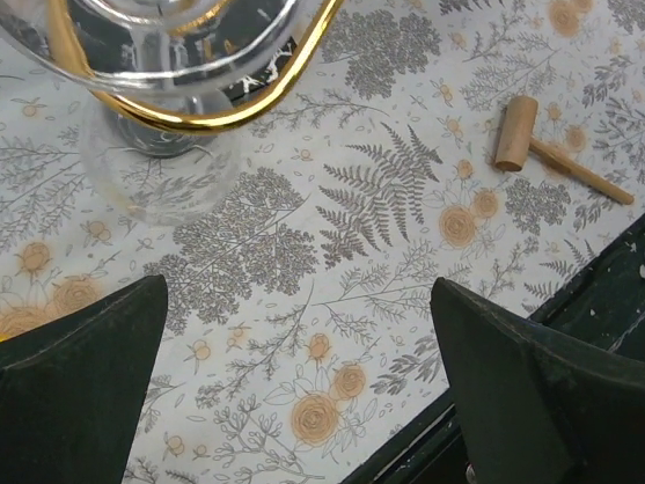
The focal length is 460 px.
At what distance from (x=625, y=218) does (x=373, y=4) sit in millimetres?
358

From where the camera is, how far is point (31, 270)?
307 mm

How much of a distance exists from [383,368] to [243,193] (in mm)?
188

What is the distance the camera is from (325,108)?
39.8 cm

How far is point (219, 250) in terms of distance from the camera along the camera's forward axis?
1.157 ft

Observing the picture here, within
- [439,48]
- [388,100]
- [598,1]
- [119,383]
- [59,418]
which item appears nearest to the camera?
[59,418]

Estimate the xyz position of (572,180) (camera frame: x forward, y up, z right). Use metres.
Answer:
(0.488, 0.066, 0.265)

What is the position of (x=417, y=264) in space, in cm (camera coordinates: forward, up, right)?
(41.1, -2.0, 8.5)

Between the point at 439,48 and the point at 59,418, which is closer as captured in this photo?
the point at 59,418

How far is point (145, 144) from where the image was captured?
0.342 meters

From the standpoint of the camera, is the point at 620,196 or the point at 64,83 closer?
the point at 64,83

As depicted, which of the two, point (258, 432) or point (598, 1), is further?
point (598, 1)

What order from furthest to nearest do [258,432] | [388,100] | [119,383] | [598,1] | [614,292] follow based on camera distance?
[598,1], [614,292], [388,100], [258,432], [119,383]

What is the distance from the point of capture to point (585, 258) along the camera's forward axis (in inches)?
18.97

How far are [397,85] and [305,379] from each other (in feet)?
0.912

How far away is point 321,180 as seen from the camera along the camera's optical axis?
15.31 inches

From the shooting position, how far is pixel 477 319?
114 mm

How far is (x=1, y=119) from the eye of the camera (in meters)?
0.310

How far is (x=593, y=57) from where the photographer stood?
523mm

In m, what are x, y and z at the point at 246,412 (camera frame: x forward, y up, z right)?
(0.346, -0.130, -0.058)

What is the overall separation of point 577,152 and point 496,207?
0.132 metres

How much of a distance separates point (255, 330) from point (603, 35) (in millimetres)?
523

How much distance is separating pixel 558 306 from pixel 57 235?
45.6 centimetres
